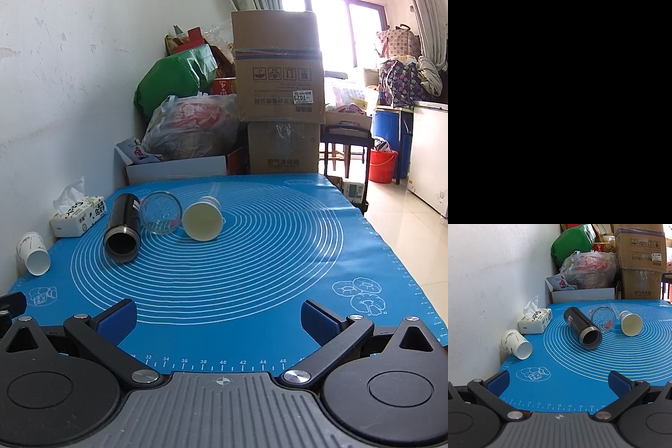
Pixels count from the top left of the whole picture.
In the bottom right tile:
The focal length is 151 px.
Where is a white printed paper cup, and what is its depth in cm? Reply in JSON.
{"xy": [516, 342], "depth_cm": 36.2}
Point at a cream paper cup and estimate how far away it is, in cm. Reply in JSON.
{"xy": [630, 323], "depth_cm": 39.4}
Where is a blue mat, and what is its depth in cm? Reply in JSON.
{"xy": [629, 365], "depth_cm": 30.0}
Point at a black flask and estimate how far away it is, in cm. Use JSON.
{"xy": [583, 330], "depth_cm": 36.1}
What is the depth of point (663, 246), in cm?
51.6
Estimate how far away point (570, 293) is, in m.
0.79
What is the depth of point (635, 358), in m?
0.32
